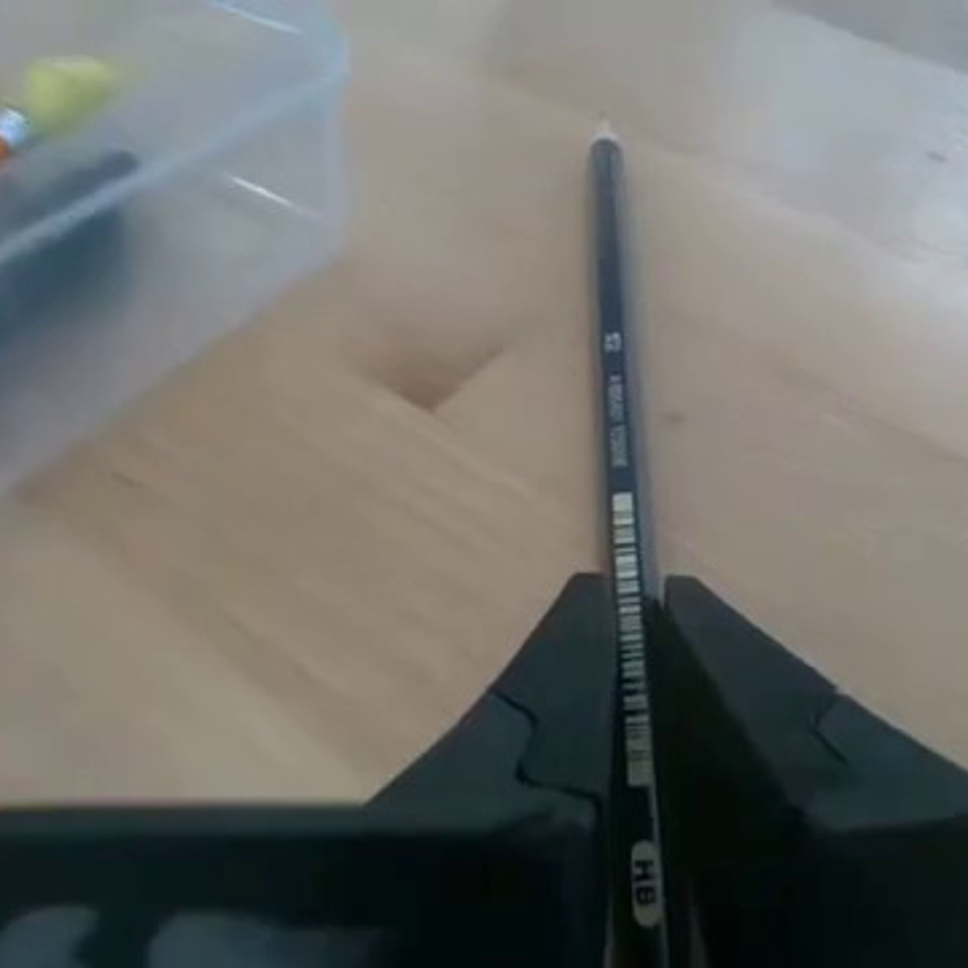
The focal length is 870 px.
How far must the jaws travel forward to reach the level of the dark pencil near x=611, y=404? 2.2 centimeters
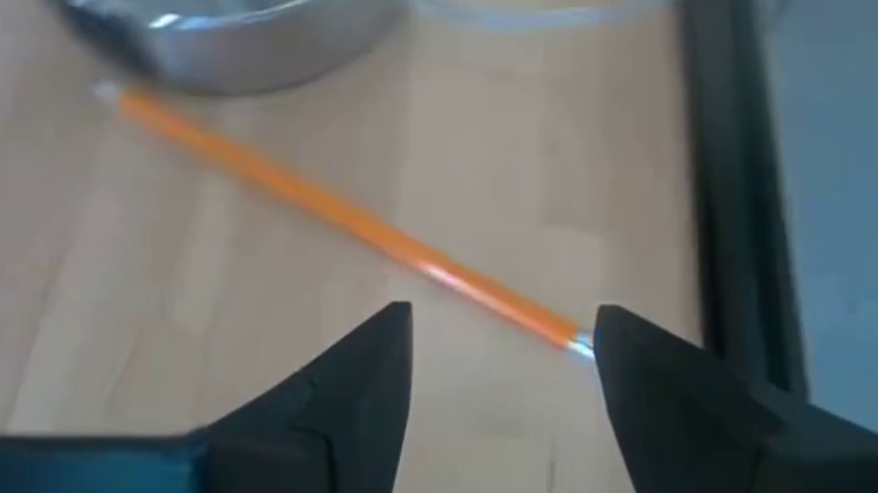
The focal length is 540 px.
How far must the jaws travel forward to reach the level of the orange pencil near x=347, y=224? 6.3 centimeters
